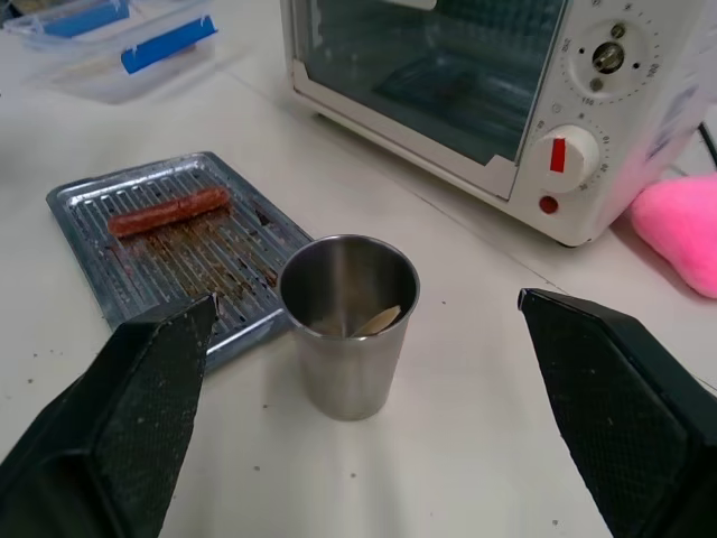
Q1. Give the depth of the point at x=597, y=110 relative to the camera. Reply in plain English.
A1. That's 10.8 inches.

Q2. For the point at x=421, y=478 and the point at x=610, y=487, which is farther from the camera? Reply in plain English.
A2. Probably the point at x=421, y=478.

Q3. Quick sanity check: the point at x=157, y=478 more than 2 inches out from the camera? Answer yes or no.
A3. yes

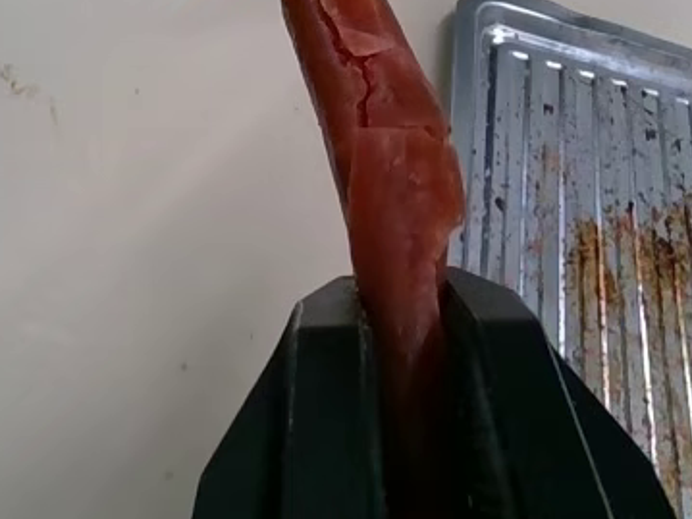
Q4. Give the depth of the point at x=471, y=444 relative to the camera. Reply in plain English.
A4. That's 2.6 inches.

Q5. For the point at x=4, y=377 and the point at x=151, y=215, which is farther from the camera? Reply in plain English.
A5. Probably the point at x=151, y=215.

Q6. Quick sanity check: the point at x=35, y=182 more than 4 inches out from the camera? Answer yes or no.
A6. yes

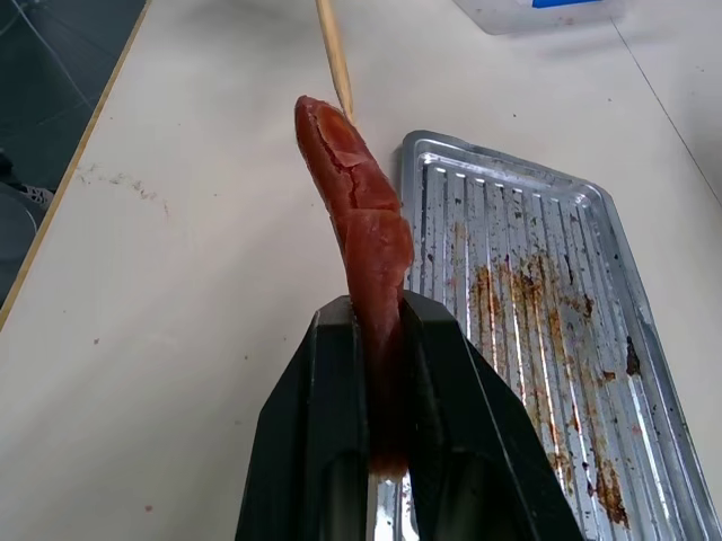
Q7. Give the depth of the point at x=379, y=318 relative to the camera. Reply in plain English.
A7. That's 3.2 inches.

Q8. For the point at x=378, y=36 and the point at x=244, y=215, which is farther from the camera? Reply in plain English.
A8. Probably the point at x=378, y=36.

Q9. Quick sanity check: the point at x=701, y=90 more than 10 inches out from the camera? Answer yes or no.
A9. yes

